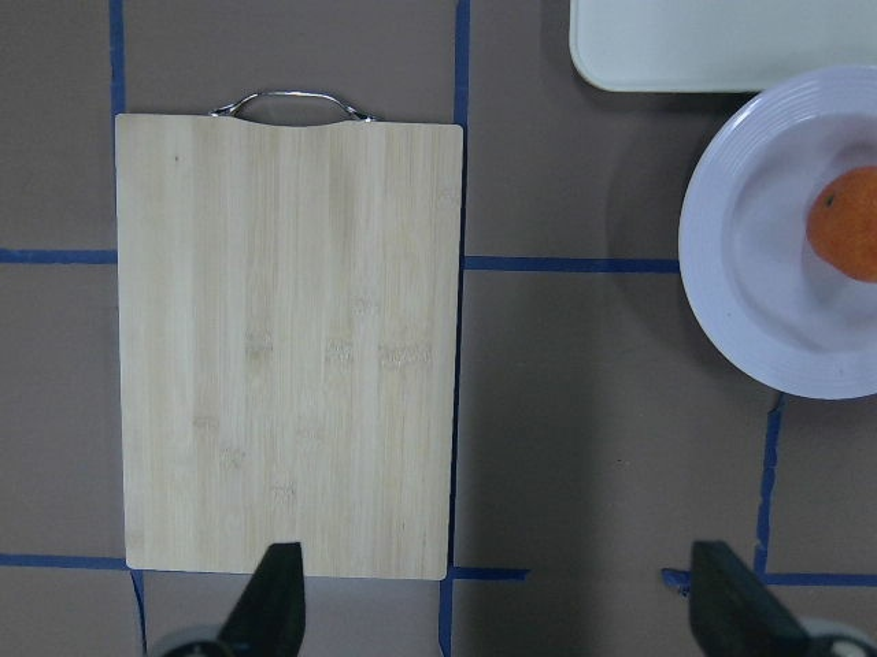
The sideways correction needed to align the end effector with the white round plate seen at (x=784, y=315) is 23.2 cm to the right.
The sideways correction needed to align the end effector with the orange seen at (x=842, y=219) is 24.5 cm to the right.
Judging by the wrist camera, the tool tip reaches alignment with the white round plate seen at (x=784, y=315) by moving up.
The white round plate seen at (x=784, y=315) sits 45.2 cm from the camera.
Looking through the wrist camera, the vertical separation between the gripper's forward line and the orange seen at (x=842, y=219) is 10.3 cm up.
